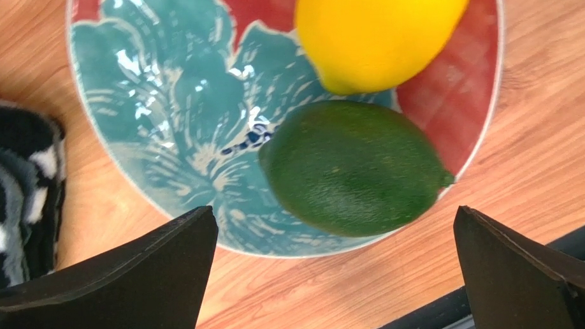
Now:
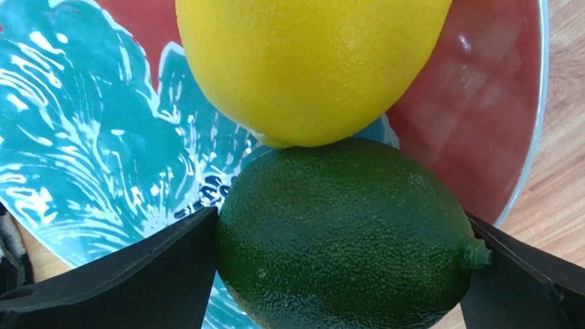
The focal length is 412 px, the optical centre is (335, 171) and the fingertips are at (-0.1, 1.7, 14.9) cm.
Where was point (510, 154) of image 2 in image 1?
[474, 124]
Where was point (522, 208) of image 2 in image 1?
[471, 176]
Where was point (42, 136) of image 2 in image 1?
[134, 74]
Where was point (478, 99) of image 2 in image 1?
[458, 88]
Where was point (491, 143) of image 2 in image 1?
[463, 116]
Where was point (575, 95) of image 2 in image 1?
[512, 100]
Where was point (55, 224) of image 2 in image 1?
[124, 144]
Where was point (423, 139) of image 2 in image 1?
[418, 112]
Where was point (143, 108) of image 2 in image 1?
[219, 64]
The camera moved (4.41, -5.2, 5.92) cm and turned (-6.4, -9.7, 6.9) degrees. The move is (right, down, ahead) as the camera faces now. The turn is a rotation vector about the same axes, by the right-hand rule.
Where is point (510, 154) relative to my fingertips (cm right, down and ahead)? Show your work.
In image 1: (474, 124)
Lens distortion: small
With the camera's turn undone = (474, 124) rotated by (6.4, 9.7, -6.9) degrees = (551, 48)
Disparity in y = 48 - 154 = -106 px
Pixels from centre = 48 - 171 = -123 px
Depth = (focal length * move down - pixels from centre * move ahead) / disparity = (412 * (-5.2) - (-123) * 5.92) / (-106) = (-2142.4 - (-728.16)) / (-106) = -1414.24 / (-106) = 13.3 cm
Right of the camera = (x - centre x) * depth / focal length = (510 - 335) * 13.3 / 412 = 5.6 cm
Down from the camera = (y - centre y) * depth / focal length = (154 - 171) * 13.3 / 412 = -0.5 cm
Offset = (right, down, depth) - fingertips = (5.6, -0.5, 13.3) - (-0.1, 1.7, 14.9) = (5.7, -2.2, -1.6) cm
Between the fingers? no
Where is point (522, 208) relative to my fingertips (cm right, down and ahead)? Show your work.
In image 1: (471, 176)
Lens distortion: small
With the camera's turn undone = (471, 176) rotated by (6.4, 9.7, -6.9) degrees = (552, 106)
Disparity in y = 106 - 208 = -102 px
Pixels from centre = 106 - 171 = -65 px
Depth = (focal length * move down - pixels from centre * move ahead) / disparity = (412 * (-5.2) - (-65) * 5.92) / (-102) = (-2142.4 - (-384.8)) / (-102) = -1757.6 / (-102) = 17.2 cm
Right of the camera = (x - centre x) * depth / focal length = (522 - 335) * 17.2 / 412 = 7.8 cm
Down from the camera = (y - centre y) * depth / focal length = (208 - 171) * 17.2 / 412 = 1.5 cm
Offset = (right, down, depth) - fingertips = (7.8, 1.5, 17.2) - (-0.1, 1.7, 14.9) = (7.9, -0.2, 2.3) cm
Between the fingers? no
